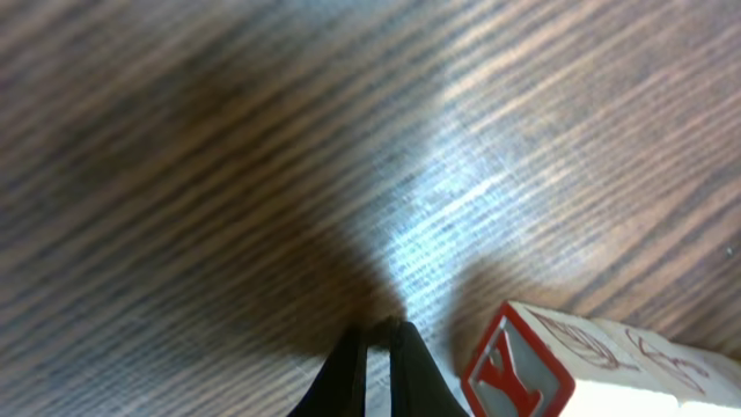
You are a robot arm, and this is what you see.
[INFO] left or right the small wooden block at 692,381: right
